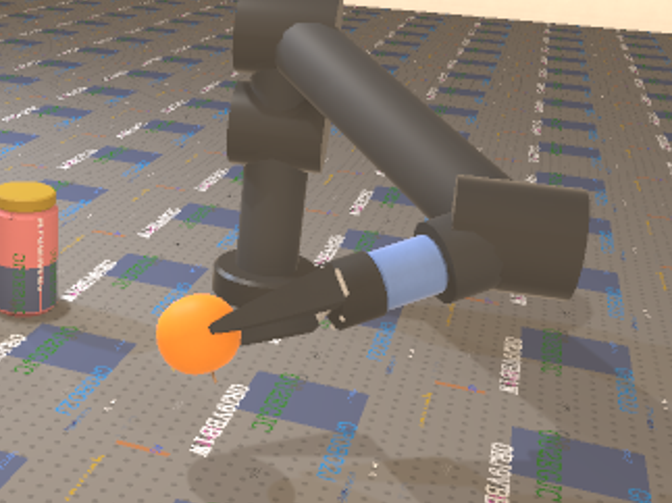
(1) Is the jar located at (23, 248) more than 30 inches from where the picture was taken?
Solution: yes
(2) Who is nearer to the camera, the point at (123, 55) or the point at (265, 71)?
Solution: The point at (265, 71) is in front.
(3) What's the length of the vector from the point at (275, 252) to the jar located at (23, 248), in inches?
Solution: It's about 11.1 inches.
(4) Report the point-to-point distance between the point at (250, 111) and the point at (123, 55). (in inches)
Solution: It's about 64.9 inches.
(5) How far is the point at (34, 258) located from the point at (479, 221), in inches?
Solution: I get 18.0 inches.
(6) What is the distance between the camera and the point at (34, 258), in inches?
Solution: Maybe 39.1 inches.
